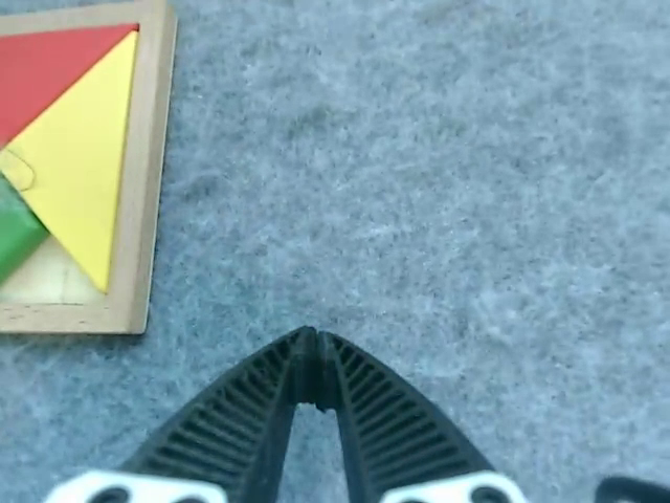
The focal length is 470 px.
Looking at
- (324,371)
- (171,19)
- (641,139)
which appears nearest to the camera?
(324,371)

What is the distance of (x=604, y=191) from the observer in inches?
5.58

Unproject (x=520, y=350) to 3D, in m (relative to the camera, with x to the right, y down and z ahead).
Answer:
(0.050, 0.028, 0.136)

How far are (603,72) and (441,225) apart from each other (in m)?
0.071

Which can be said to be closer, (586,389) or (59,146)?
(586,389)

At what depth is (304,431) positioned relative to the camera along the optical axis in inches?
5.45

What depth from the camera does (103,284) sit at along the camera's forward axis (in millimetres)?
148

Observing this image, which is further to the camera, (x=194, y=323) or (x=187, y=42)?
(x=187, y=42)

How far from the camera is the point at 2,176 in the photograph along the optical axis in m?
0.161

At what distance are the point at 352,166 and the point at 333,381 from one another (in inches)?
2.86

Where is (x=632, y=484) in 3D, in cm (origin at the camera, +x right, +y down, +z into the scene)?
(7.6, 6.1, 12.4)

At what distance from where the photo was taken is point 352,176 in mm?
154

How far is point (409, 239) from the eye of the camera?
0.483 ft

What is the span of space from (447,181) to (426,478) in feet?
0.308

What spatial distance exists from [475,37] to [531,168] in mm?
50

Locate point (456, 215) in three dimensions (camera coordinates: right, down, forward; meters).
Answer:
(0.035, -0.011, 0.147)

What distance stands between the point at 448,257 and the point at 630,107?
7.3cm

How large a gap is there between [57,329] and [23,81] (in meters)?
0.092

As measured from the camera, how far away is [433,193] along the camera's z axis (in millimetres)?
149

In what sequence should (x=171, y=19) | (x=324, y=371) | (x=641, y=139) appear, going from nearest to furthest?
(x=324, y=371), (x=641, y=139), (x=171, y=19)

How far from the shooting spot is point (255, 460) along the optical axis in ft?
0.274

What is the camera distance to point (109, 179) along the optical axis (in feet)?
0.513

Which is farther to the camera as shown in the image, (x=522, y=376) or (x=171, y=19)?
(x=171, y=19)
